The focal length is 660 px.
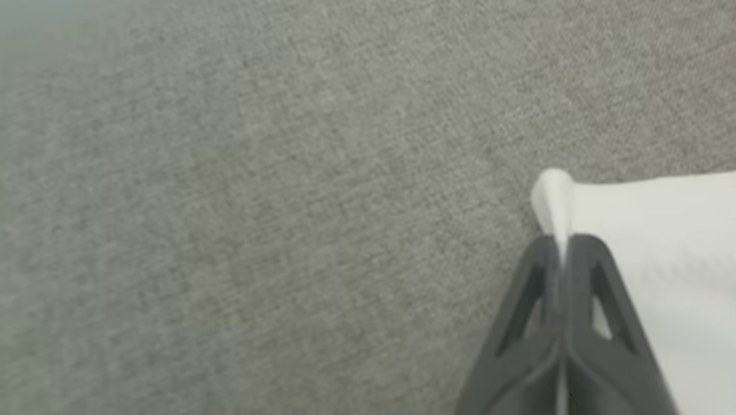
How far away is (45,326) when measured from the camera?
4.30 inches

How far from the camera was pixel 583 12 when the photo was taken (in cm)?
12.1

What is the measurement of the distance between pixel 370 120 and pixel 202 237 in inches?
1.26

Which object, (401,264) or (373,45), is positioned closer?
(401,264)

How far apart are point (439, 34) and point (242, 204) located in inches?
1.85

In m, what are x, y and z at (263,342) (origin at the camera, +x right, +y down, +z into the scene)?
(-0.014, 0.018, 0.098)

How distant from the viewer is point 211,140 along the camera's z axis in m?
0.122

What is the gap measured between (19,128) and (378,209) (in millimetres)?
72

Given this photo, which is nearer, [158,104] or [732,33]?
[732,33]

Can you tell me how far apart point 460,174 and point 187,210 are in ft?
0.141

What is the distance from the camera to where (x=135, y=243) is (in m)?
0.114

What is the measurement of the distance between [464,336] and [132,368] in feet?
0.149

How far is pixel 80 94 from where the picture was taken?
140 mm

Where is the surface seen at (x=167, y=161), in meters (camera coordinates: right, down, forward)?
(-0.032, -0.008, 0.122)

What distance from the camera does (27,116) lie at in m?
0.140

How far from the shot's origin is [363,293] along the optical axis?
0.098m

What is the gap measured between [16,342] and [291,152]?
47mm

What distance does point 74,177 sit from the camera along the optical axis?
125 millimetres

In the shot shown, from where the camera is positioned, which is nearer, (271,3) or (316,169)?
(316,169)

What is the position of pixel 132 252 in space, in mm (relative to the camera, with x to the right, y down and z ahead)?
(-34, 7, 113)

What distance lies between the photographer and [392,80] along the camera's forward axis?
12.1 cm
